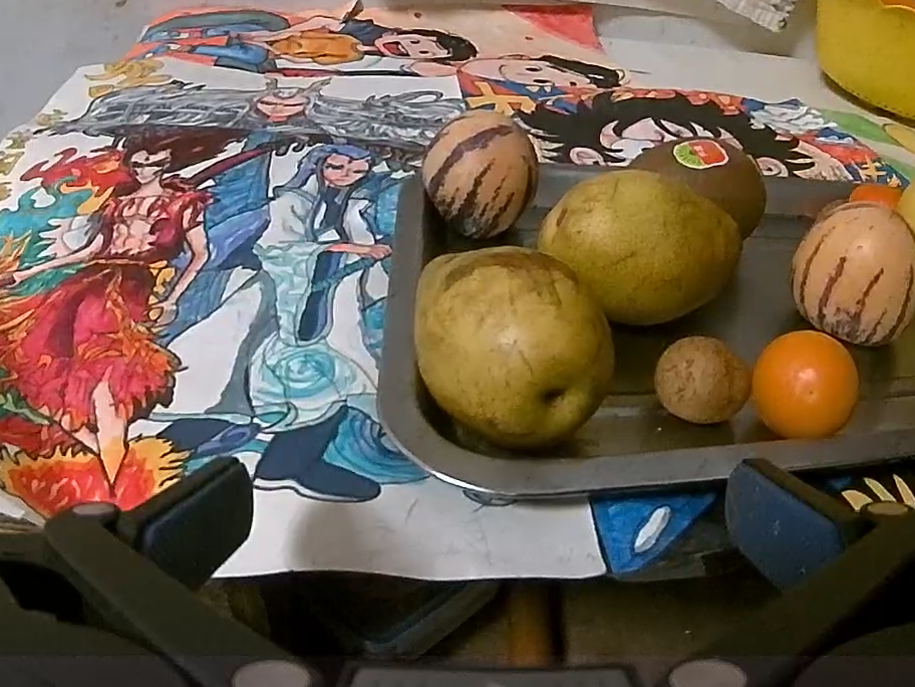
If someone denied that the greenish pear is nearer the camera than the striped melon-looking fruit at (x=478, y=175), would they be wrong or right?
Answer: wrong
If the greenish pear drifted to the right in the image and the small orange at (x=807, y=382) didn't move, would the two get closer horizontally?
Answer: yes
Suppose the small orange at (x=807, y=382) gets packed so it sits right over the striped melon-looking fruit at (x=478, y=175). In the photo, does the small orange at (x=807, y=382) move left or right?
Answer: left
